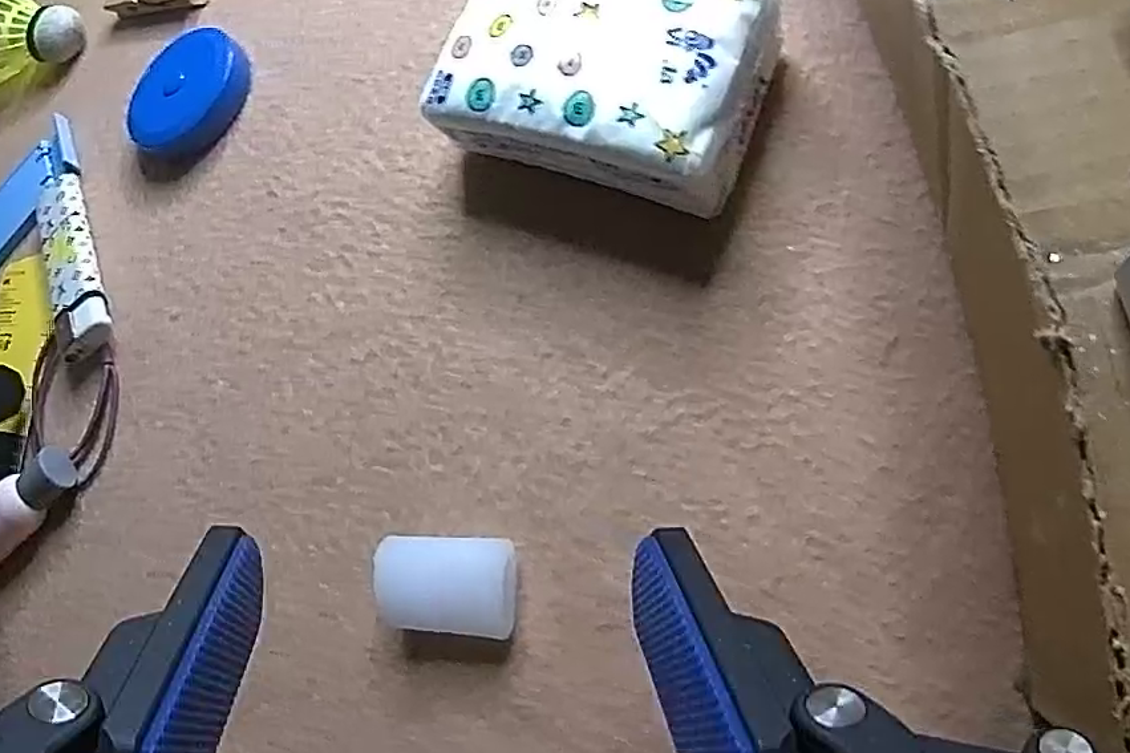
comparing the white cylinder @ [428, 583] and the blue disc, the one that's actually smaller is the white cylinder.
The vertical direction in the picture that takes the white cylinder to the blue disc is up.
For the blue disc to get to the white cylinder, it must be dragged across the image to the right.
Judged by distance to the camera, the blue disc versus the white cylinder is farther.
